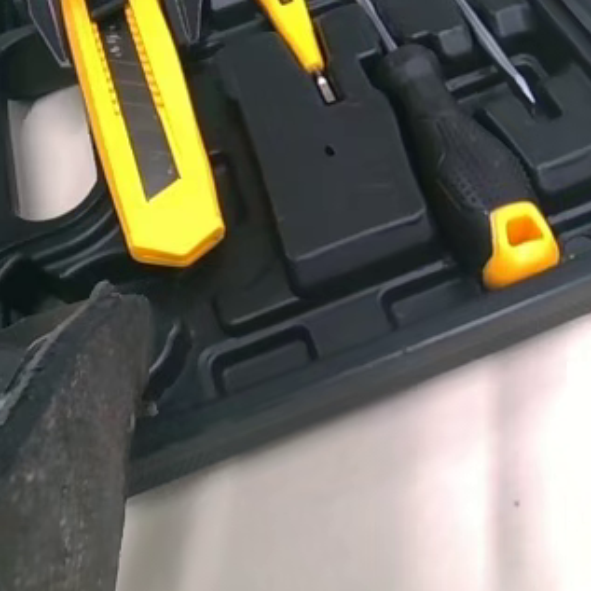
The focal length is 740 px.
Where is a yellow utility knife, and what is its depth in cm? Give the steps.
Location: (153, 155)
Edges: (89, 117), (187, 90)
Apparent span = sqrt((187 - 89)^2 + (117 - 90)^2) = 102 px
True span: about 2.6 cm
Depth = focal length * true span / apparent span = 740 * 2.6 / 102 = 18.9 cm
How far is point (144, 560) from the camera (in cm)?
15.8
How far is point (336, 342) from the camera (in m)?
0.172
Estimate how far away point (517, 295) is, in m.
0.160
